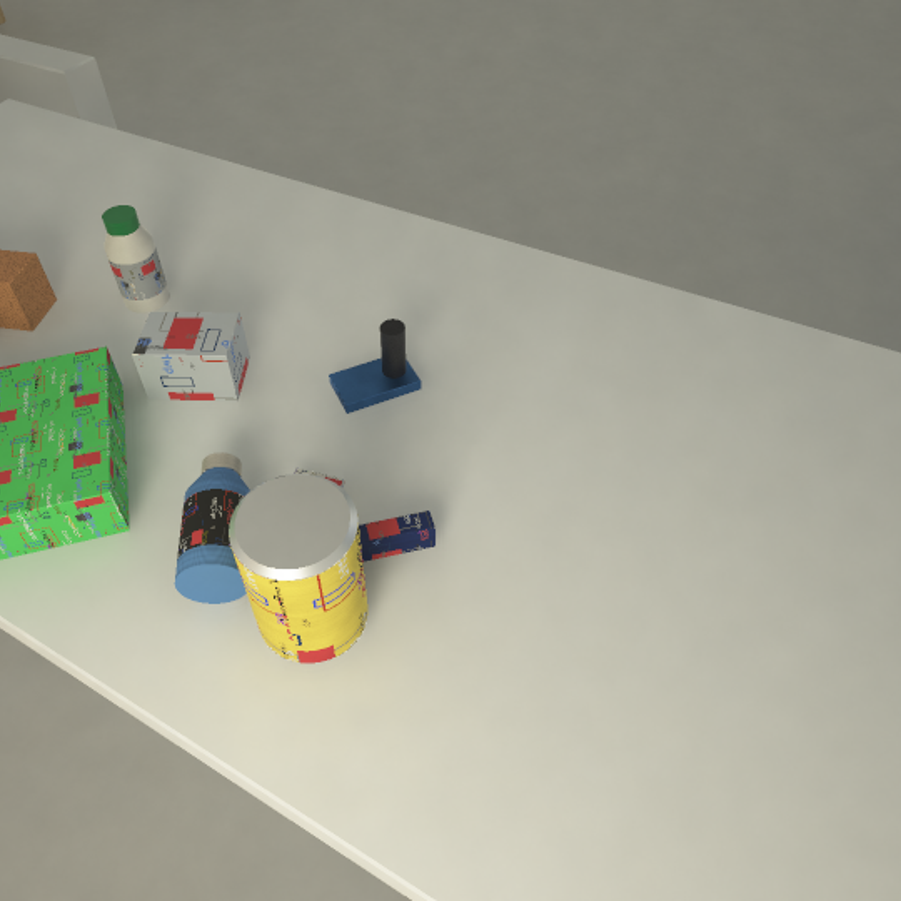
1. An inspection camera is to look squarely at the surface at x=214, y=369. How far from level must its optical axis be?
about 0 degrees
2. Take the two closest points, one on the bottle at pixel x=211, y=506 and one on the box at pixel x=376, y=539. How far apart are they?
about 64 millimetres
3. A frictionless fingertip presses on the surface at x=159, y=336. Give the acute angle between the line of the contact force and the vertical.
about 0 degrees
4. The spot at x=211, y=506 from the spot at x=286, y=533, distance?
about 110 millimetres
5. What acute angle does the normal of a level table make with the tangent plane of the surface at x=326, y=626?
about 0 degrees
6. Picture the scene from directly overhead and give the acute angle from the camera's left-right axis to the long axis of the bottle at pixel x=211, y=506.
about 82 degrees
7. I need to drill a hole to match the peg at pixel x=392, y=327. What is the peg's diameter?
about 21 millimetres
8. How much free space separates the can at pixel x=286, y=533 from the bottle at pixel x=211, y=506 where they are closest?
about 5 millimetres
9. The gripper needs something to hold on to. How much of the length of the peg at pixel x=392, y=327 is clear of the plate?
about 47 millimetres
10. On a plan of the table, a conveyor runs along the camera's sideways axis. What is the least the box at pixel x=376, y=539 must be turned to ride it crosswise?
about 72 degrees
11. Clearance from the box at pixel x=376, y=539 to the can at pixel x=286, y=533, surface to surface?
about 9 millimetres
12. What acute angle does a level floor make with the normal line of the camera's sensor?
about 49 degrees
